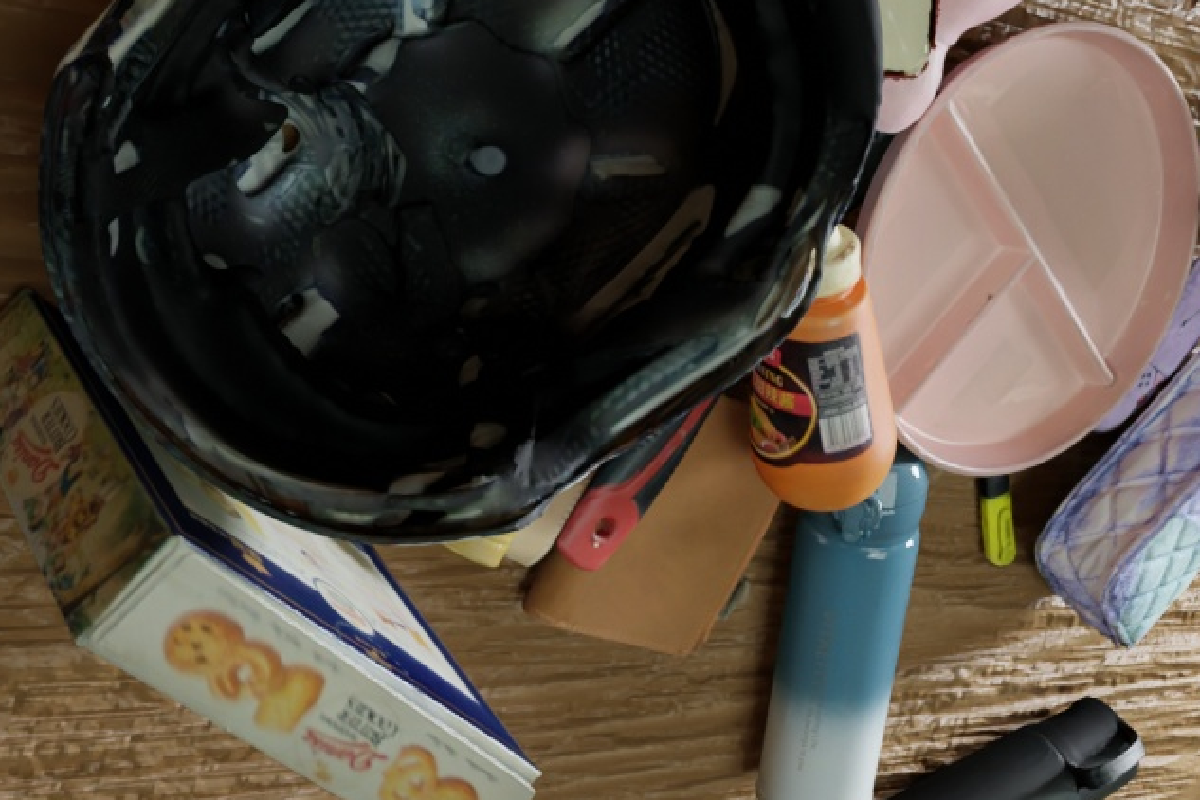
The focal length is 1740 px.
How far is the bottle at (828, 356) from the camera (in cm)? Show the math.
Opposite edges: (833, 230), (880, 486)
True size ≈ 11.3 cm
Size in pixels = √((880 − 833)² + (486 − 230)²) = 260 px
Depth = focal length × true size ÷ size in pixels = 1740 × 11.3 ÷ 260 = 75.6 cm
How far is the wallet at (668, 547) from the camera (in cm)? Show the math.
Opposite edges: (526, 613), (747, 416)
True size ≈ 13.9 cm
Size in pixels = √((747 − 526)² + (613 − 416)²) = 296 px
Depth = focal length × true size ÷ size in pixels = 1740 × 13.9 ÷ 296 = 81.7 cm
